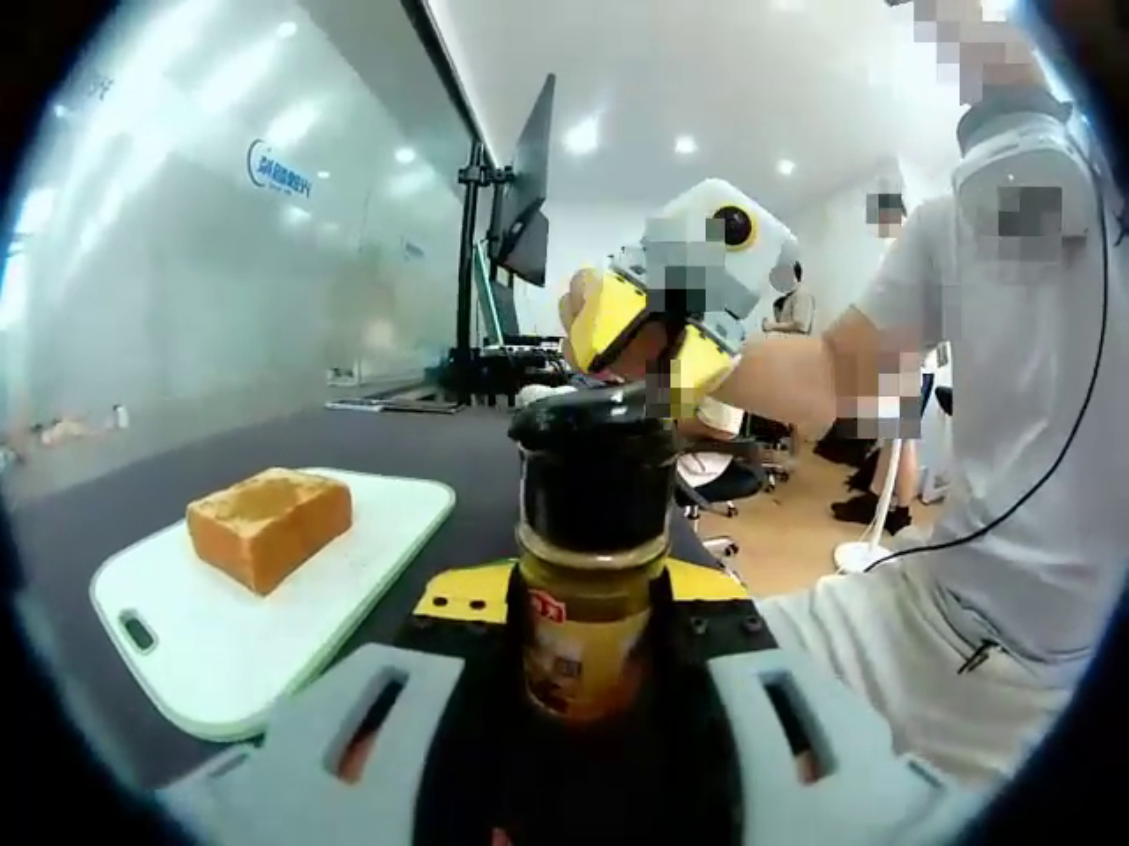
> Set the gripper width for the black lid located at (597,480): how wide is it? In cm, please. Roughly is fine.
Close to 4 cm.
